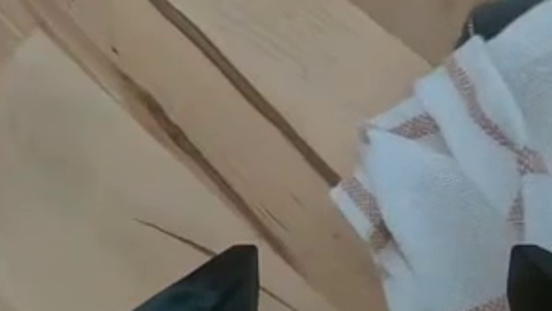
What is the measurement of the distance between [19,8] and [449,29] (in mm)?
178

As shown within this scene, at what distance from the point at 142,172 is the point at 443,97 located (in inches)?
4.88

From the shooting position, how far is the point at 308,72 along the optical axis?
0.225 metres

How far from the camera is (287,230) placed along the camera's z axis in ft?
0.722

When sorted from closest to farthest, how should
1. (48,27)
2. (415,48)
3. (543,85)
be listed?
1. (543,85)
2. (415,48)
3. (48,27)

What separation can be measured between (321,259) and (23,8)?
6.47 inches

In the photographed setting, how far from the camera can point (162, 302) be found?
0.261ft

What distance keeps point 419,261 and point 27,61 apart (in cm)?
18.6

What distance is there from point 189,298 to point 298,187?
0.142m

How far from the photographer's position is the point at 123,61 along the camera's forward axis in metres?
0.249

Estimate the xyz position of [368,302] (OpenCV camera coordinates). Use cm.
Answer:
(3.2, 5.1, 20.8)

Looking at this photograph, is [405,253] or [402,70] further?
[402,70]

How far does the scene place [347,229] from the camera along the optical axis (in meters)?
0.214

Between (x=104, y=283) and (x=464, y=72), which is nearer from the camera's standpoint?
(x=464, y=72)

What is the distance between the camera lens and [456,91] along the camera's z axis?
0.164 m

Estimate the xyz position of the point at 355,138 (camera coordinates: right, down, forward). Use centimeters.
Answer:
(2.9, -0.6, 21.7)

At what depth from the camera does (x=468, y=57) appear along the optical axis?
16.5cm

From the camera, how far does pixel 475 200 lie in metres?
0.154

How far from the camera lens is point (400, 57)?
0.216 m

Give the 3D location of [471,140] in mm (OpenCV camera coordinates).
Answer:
(52, -4, 157)

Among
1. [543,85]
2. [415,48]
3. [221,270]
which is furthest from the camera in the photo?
[415,48]

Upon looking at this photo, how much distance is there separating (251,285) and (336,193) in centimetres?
10.4
